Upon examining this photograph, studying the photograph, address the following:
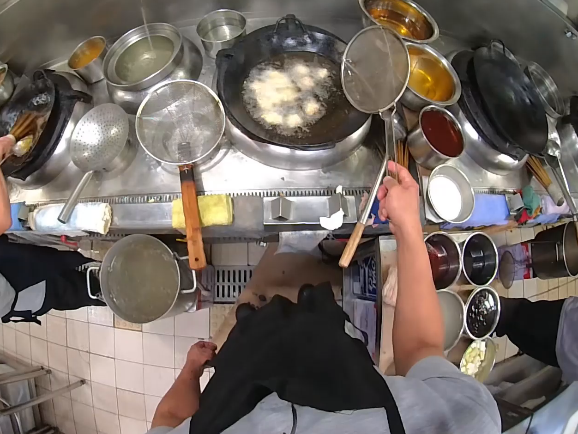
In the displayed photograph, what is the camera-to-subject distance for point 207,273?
4.649 ft

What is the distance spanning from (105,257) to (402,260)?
930 mm

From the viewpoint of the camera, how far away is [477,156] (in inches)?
33.88

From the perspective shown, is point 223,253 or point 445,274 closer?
point 445,274

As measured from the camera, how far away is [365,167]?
2.867 ft

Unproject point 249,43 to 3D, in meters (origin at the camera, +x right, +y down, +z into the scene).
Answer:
(-0.106, -0.556, 0.783)

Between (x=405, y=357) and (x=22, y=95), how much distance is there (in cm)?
155.5

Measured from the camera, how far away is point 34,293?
2.108 ft

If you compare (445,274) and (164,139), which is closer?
(445,274)

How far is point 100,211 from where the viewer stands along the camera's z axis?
685 mm

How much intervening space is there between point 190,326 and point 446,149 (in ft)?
4.614

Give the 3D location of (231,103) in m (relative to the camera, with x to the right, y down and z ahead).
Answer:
(-0.153, -0.319, 0.737)

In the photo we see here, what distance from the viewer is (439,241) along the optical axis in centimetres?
70.5

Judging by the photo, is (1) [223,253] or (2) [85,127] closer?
(2) [85,127]

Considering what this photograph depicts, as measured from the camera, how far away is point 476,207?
31.57 inches

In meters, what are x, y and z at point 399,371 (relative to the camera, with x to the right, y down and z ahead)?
(0.199, 0.259, 0.410)

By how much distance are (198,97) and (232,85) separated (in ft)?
0.497

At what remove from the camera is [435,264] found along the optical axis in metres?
0.789

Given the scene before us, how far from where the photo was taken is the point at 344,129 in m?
0.773

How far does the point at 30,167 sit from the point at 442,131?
140.9 centimetres

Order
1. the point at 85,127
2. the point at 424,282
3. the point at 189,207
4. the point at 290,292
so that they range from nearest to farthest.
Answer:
1. the point at 424,282
2. the point at 189,207
3. the point at 85,127
4. the point at 290,292

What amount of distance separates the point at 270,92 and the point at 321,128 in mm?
186

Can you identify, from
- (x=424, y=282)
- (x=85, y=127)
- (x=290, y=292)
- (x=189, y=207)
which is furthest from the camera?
(x=290, y=292)
